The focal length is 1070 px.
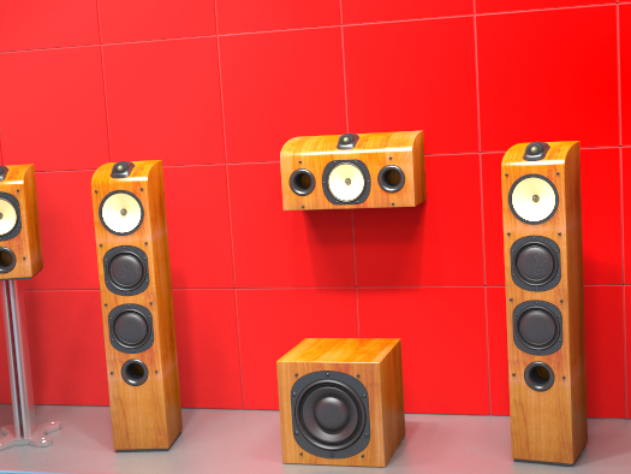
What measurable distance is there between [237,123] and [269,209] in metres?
0.36

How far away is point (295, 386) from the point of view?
3597 millimetres

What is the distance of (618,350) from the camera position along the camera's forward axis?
3.89m

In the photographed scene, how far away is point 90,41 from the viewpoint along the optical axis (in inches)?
169

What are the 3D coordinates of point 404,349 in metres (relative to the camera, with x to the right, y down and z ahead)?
(0.34, 0.43, 4.11)

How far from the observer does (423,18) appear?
3922mm

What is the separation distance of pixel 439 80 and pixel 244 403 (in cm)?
151

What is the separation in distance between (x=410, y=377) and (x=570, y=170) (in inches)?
44.8

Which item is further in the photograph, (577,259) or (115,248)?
(115,248)

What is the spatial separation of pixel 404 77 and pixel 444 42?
193 millimetres

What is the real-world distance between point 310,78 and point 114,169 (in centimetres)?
84

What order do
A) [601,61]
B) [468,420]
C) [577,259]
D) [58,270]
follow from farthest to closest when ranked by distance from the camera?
[58,270]
[468,420]
[601,61]
[577,259]

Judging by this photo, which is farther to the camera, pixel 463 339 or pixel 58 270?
pixel 58 270

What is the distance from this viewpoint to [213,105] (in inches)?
165

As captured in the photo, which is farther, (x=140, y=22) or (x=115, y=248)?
(x=140, y=22)

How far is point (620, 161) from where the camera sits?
3.80 m

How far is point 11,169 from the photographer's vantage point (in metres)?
3.99

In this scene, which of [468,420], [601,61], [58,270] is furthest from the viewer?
[58,270]

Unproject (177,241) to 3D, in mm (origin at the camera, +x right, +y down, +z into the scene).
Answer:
(-559, 17, 4316)

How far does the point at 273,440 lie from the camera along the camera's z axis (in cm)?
391

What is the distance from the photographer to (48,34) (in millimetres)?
4350

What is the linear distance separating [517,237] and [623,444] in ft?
2.77

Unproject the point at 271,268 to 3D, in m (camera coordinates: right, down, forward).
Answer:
(-0.18, 0.13, 4.22)
